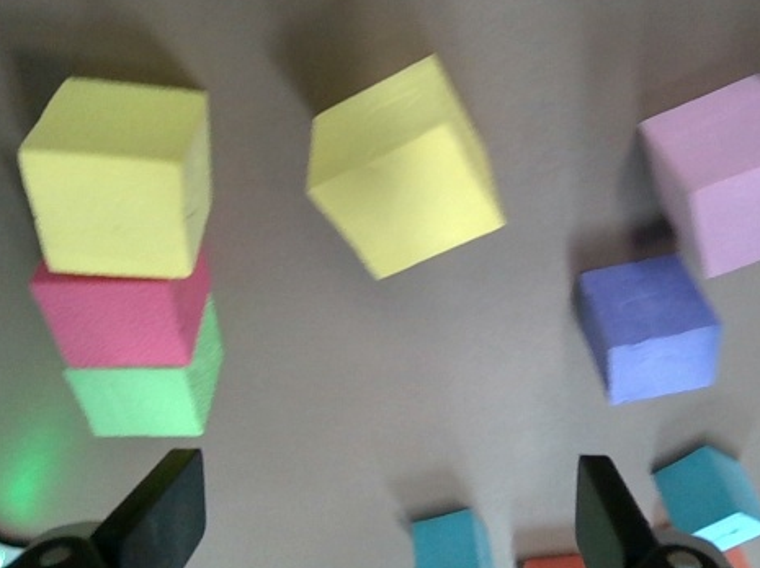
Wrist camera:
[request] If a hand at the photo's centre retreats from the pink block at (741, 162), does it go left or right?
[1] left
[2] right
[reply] [1]
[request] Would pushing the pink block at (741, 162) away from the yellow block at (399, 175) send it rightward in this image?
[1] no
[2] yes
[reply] [2]
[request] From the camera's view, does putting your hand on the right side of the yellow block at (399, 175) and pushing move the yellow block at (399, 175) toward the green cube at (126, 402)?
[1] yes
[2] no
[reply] [1]
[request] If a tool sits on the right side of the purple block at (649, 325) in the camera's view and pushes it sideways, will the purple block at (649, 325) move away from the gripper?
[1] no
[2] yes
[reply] [1]
